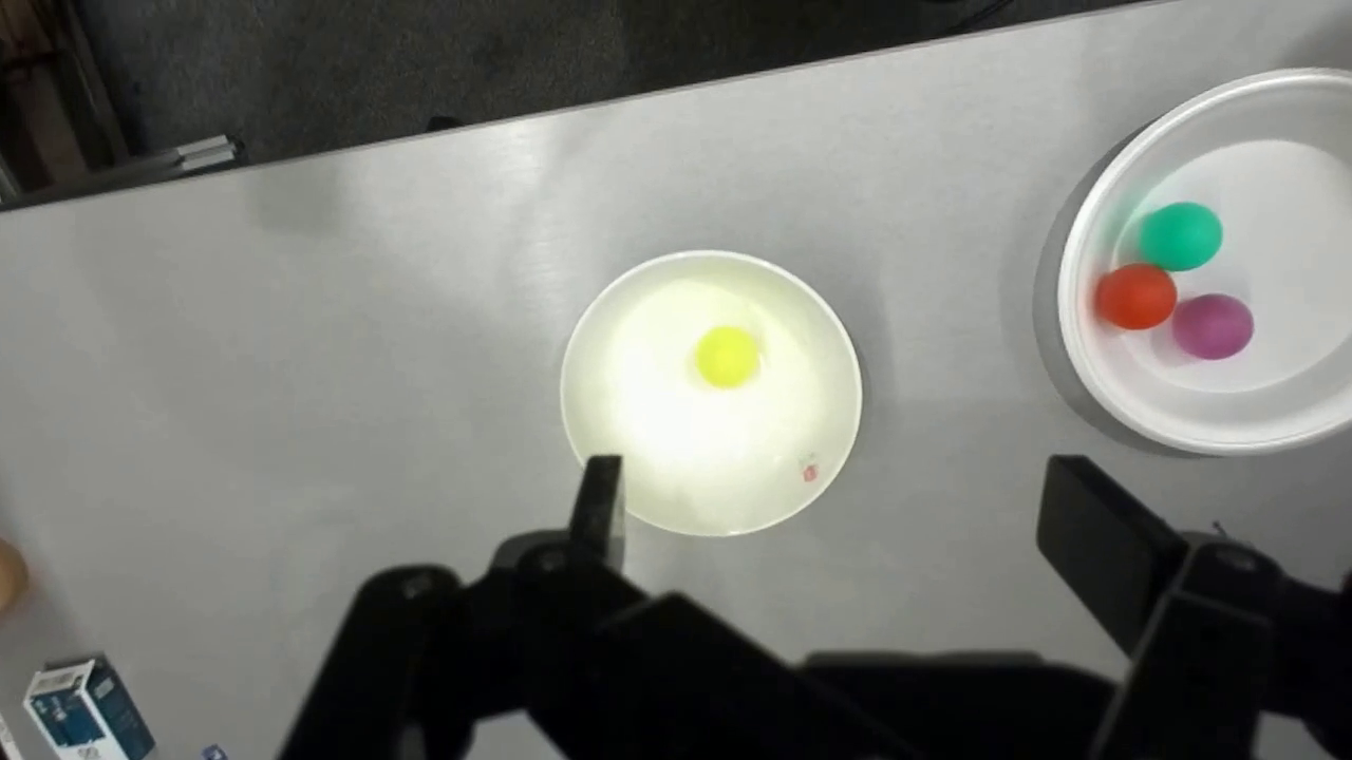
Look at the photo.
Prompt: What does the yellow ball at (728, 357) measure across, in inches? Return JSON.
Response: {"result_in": 1.6}

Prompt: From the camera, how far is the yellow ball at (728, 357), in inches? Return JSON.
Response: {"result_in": 19.0}

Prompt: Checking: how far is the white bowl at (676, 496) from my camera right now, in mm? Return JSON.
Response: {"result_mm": 500}

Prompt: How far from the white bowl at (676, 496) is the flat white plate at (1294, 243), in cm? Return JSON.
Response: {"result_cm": 40.2}

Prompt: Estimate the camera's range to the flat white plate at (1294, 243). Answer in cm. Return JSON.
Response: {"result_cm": 46.3}

